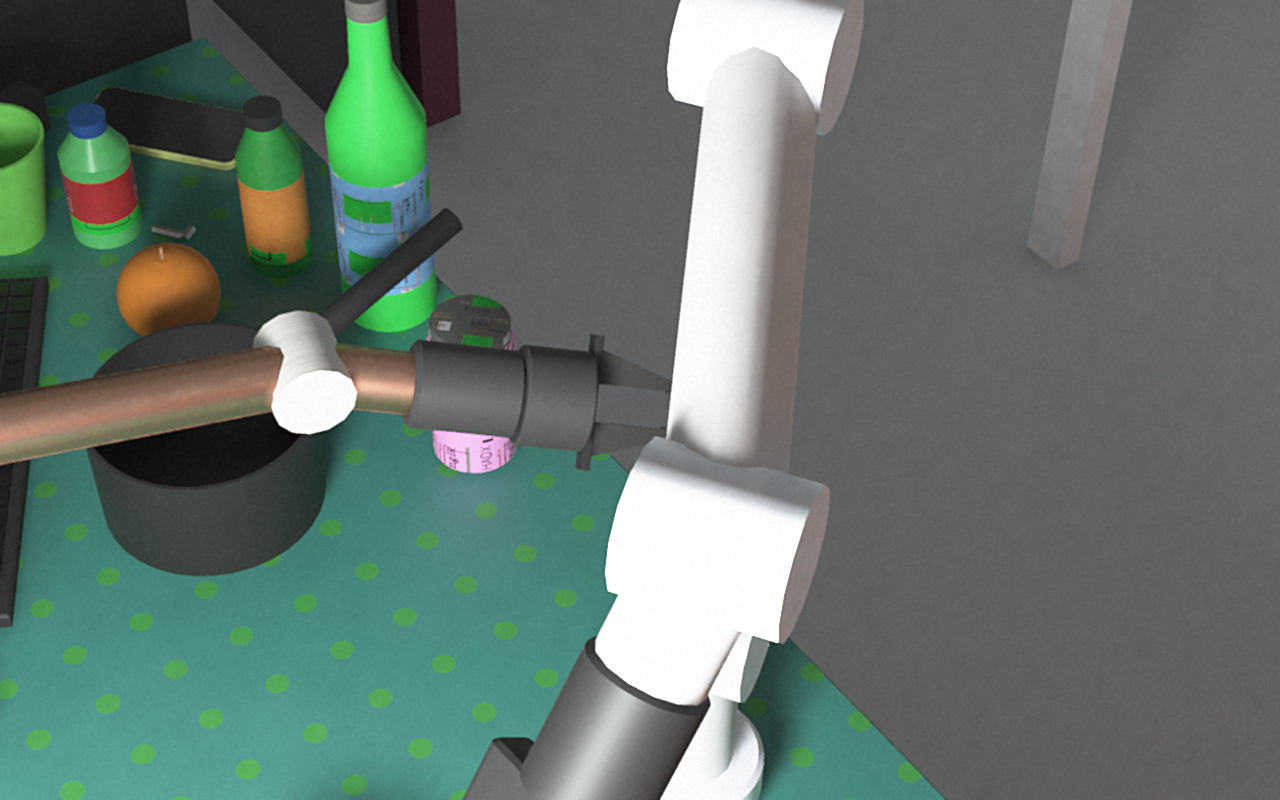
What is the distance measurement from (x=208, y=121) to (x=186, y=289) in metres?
0.28

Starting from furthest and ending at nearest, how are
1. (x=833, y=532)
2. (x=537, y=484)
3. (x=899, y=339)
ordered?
1. (x=899, y=339)
2. (x=833, y=532)
3. (x=537, y=484)

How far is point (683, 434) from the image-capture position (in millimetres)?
1011

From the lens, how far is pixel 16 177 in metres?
1.80

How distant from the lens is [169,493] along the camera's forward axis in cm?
155.2

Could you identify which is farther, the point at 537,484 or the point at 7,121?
the point at 7,121

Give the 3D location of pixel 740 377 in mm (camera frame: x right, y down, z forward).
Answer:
(46, -10, 1015)

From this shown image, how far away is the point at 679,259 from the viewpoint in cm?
324.1

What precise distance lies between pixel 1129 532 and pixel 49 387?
5.956 feet

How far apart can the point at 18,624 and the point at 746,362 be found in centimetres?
76.6

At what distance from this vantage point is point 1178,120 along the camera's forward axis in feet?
11.45

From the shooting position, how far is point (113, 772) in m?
1.50

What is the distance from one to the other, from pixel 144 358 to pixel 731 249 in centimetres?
74.0

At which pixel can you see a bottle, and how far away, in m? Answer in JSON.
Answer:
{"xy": [379, 170], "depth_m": 1.683}

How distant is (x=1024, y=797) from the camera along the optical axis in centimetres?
259.4

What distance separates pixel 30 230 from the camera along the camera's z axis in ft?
6.07

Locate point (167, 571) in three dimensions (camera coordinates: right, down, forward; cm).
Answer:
(-34.1, 12.4, 161.9)
